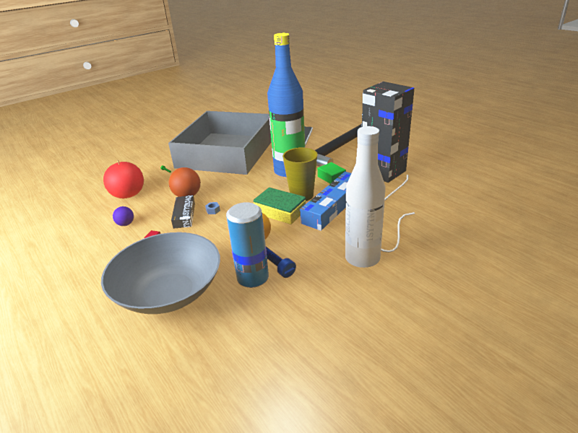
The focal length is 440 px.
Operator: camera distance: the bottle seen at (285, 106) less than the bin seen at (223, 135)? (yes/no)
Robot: Yes
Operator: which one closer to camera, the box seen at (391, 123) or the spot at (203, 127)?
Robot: box seen at (391, 123)
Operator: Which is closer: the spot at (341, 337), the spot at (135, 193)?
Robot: spot at (341, 337)
